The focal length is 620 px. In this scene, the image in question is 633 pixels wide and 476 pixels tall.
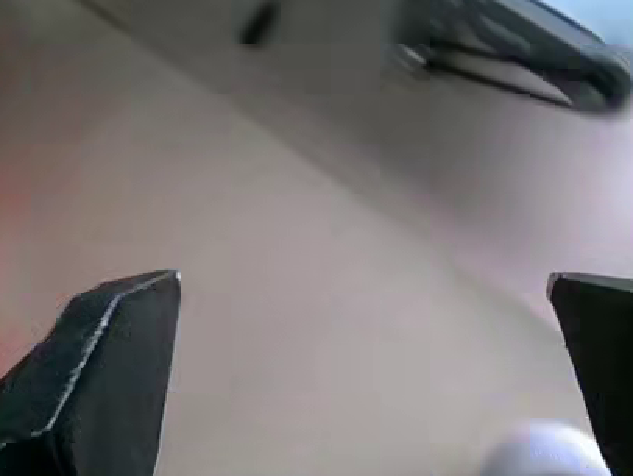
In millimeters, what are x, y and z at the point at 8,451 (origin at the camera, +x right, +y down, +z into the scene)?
(-29, 20, 56)

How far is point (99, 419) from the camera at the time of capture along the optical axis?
0.213 ft

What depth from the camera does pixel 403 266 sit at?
0.292 meters

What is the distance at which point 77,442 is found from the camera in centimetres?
6.0

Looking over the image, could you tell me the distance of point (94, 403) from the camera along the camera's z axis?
65mm

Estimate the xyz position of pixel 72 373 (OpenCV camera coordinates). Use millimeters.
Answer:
(-26, 14, 64)

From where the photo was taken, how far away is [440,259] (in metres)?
0.294

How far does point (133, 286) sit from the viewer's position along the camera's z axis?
84mm

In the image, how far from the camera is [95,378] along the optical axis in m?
0.066

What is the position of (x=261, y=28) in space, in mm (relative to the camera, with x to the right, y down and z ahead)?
(-31, -119, 357)

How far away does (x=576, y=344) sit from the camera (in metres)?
0.094

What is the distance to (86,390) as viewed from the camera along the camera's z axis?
0.063m
